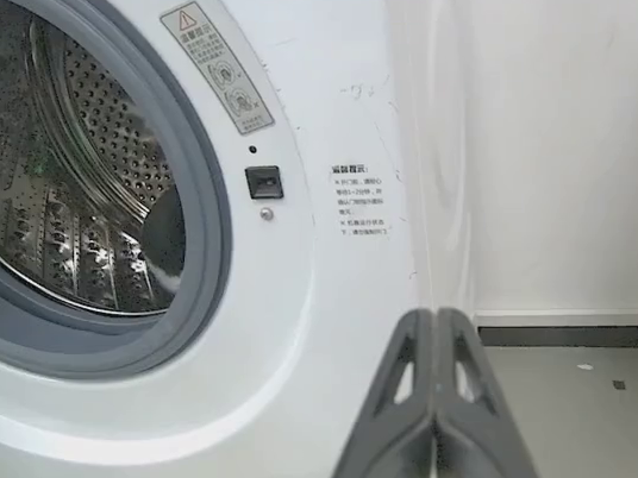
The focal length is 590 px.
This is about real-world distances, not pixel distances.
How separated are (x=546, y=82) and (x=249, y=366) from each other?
585 mm

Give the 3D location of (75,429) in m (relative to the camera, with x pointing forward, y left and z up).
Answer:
(0.574, 0.225, -0.180)

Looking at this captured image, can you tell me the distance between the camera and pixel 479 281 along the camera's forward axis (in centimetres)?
95.3

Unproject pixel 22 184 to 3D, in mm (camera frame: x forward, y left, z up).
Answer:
(660, 298, 52)

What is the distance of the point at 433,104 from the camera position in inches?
19.03

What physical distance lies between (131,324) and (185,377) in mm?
112

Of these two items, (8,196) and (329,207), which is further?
(8,196)

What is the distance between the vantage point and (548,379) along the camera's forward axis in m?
0.89

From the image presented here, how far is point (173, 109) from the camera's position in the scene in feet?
1.33

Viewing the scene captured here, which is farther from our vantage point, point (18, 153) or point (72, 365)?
point (18, 153)

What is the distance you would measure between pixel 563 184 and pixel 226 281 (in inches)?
23.17

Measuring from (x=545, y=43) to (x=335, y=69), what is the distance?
552 mm

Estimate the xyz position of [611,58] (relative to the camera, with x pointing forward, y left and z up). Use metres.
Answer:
(0.756, -0.392, 0.245)

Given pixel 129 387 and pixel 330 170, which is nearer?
pixel 330 170

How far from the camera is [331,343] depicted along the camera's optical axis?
42.4cm

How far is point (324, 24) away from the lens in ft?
1.10

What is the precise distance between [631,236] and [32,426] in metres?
0.81

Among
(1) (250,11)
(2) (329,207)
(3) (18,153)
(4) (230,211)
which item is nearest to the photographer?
(1) (250,11)

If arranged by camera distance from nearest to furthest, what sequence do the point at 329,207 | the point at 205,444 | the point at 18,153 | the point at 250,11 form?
the point at 250,11 < the point at 329,207 < the point at 205,444 < the point at 18,153

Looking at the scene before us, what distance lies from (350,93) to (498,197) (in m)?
0.59

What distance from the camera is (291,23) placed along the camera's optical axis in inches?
13.43

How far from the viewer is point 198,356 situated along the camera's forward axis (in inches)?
19.48

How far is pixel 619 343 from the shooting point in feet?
2.97
